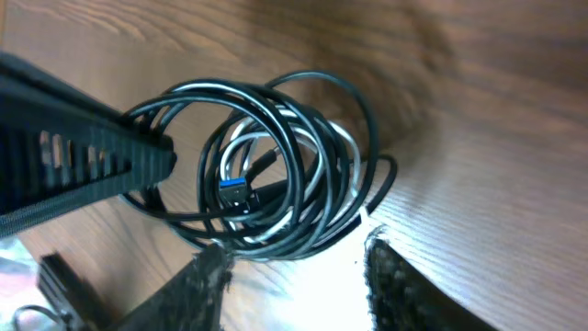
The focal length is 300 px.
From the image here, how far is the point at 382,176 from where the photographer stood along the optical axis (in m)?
0.21

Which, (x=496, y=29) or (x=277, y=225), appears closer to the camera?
(x=277, y=225)

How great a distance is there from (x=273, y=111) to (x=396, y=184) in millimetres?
119

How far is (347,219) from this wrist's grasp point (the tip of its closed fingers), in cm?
6.4

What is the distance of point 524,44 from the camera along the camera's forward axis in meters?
0.17

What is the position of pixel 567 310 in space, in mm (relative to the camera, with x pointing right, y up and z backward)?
(151, -80, -163)

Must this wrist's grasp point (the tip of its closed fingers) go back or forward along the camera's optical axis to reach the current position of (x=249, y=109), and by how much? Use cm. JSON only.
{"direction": "forward", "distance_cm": 3.7}

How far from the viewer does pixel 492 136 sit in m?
0.18

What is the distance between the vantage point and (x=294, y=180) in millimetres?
133

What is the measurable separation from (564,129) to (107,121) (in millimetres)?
227

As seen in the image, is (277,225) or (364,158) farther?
(364,158)

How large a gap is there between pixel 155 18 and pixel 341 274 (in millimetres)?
346

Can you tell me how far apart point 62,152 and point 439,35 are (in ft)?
0.70

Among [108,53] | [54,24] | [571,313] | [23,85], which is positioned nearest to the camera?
[23,85]

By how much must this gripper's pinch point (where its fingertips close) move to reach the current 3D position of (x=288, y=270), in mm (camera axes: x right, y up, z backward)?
(-3, -58, -165)

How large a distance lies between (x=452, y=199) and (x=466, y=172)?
0.02 m

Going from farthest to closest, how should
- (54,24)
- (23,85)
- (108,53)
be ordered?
(54,24) > (108,53) > (23,85)

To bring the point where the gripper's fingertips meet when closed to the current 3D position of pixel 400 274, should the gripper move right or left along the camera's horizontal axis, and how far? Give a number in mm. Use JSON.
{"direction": "right", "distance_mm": 29}

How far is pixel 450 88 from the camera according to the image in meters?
0.19

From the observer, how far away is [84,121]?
0.364 feet

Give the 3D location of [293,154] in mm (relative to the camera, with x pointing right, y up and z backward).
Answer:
(1, 4, -132)

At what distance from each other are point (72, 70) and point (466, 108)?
54.8cm

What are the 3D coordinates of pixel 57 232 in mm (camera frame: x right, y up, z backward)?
(-408, -118, -515)

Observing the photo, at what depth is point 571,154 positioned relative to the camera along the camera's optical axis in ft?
0.53

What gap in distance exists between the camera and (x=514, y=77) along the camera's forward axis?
172 millimetres

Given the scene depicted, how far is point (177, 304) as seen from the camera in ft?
0.23

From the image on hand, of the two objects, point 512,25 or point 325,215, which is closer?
point 325,215
